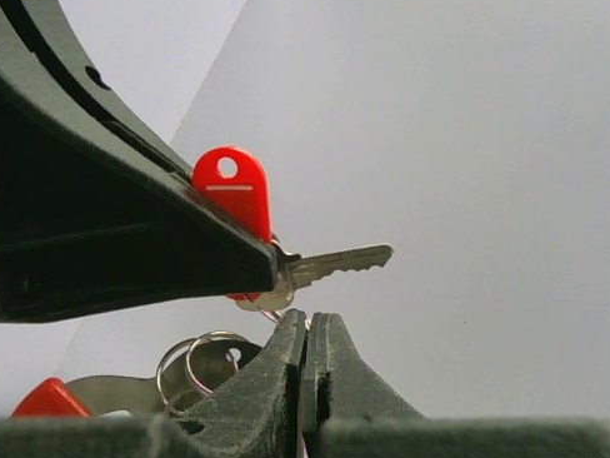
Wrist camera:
lens-to-point at [166, 329] distance (centimetres): 87.3
farthest of the point at [588, 170] and the point at [18, 63]: point at [588, 170]
the point at [599, 175] distance from viewpoint (centimetres): 66.8
